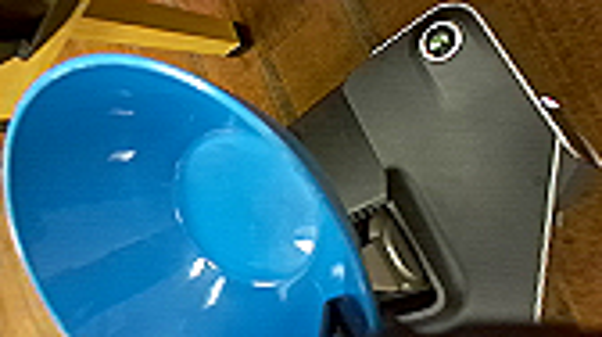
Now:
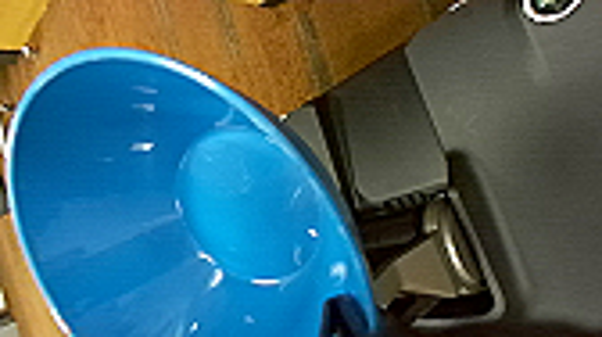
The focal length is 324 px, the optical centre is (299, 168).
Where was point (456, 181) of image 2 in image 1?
[394, 193]
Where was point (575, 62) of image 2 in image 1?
[466, 91]
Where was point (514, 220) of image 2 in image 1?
[443, 223]
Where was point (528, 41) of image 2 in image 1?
[429, 76]
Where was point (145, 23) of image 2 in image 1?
hidden
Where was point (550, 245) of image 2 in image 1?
[472, 240]
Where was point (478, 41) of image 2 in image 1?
[395, 79]
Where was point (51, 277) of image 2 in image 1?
[55, 297]
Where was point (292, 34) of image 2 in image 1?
[258, 77]
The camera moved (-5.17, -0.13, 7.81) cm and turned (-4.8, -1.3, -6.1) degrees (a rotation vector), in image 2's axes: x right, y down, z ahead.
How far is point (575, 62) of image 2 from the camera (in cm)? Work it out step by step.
In image 1: (466, 91)
Lens distortion: small
Corrected for the turn = (466, 91) rotated by (4.8, 1.3, 6.1) degrees = (488, 80)
Parallax in x = 488 − 575 = -87 px
Pixels from centre = 488 − 299 = 189 px
Depth = (focal length × move right − pixels from centre × move ahead) ÷ parallax = (324 × (-5.17) − 189 × 7.81) ÷ (-87) = (-1675.08 − 1476.09) ÷ (-87) = -3151.17 ÷ (-87) = 36.2 cm
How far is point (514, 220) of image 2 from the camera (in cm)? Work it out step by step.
In image 1: (443, 223)
Lens distortion: small
Corrected for the turn = (443, 223) rotated by (4.8, 1.3, 6.1) degrees = (445, 211)
Parallax in x = 445 − 514 = -69 px
Pixels from centre = 445 − 299 = 146 px
Depth = (focal length × move right − pixels from centre × move ahead) ÷ parallax = (324 × (-5.17) − 146 × 7.81) ÷ (-69) = (-1675.08 − 1140.26) ÷ (-69) = -2815.34 ÷ (-69) = 40.8 cm
